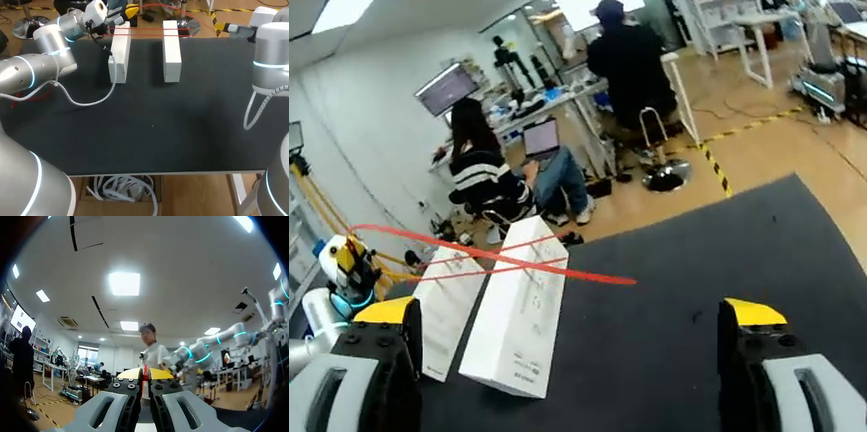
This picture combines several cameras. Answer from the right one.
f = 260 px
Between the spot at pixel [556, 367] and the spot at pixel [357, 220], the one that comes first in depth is the spot at pixel [556, 367].
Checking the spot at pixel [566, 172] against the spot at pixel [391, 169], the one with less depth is the spot at pixel [566, 172].
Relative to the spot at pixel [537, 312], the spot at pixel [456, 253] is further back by 15 cm.
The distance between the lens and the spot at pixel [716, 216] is 40 cm.
